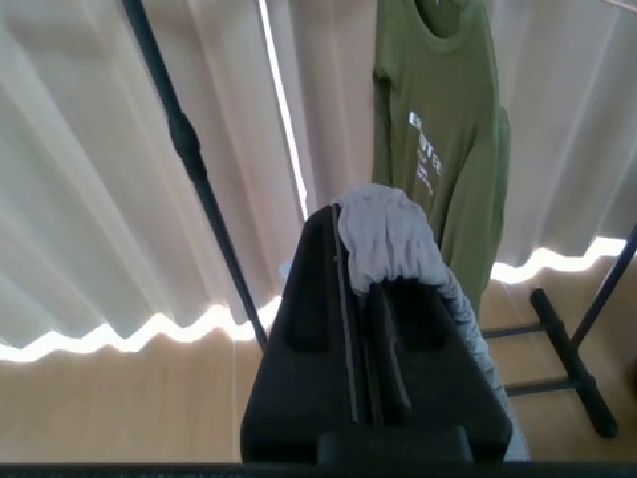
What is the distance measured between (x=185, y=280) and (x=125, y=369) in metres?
0.36

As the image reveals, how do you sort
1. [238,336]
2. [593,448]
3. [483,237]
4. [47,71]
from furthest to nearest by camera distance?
[238,336] → [593,448] → [47,71] → [483,237]

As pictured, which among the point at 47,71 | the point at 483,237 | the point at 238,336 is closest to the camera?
the point at 483,237

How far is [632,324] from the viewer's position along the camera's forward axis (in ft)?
3.59

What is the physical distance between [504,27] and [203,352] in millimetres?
1067

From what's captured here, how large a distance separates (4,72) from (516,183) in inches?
37.81

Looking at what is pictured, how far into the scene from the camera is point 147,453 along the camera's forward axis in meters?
1.08

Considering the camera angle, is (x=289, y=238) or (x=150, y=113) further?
(x=289, y=238)

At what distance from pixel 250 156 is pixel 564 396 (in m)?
0.90

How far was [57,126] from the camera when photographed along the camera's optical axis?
0.72m

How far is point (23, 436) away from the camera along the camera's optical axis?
1.14 metres

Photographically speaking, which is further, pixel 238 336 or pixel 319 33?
pixel 238 336

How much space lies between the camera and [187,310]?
120.5cm

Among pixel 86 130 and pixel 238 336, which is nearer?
pixel 86 130

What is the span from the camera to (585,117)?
823 millimetres

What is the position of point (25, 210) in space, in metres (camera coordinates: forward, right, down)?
(0.842, -0.578, -0.057)

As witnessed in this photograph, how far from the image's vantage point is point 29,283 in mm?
1011

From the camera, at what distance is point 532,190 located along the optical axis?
3.114 ft

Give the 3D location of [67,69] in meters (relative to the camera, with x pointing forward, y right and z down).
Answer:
(0.651, -0.384, -0.259)

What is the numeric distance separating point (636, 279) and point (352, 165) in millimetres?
894

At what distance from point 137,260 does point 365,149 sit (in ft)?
1.89

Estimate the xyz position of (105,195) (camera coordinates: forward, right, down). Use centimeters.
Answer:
(83.7, -41.5, -8.5)

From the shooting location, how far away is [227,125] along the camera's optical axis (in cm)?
75.2
